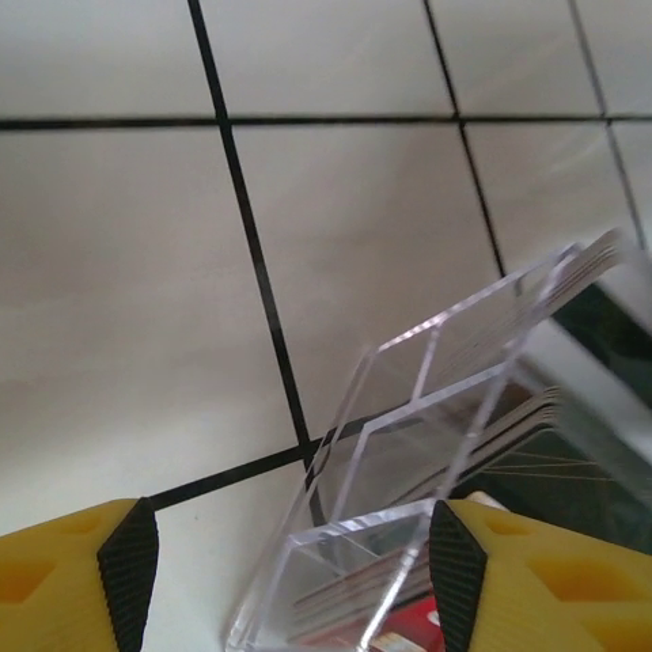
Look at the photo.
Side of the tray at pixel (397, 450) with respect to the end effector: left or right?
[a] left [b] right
b
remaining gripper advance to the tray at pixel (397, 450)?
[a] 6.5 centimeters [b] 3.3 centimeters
a
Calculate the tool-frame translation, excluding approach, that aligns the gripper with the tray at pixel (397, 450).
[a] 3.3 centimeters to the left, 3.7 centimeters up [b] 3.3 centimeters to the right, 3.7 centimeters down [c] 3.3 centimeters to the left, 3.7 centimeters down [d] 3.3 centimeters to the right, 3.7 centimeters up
b
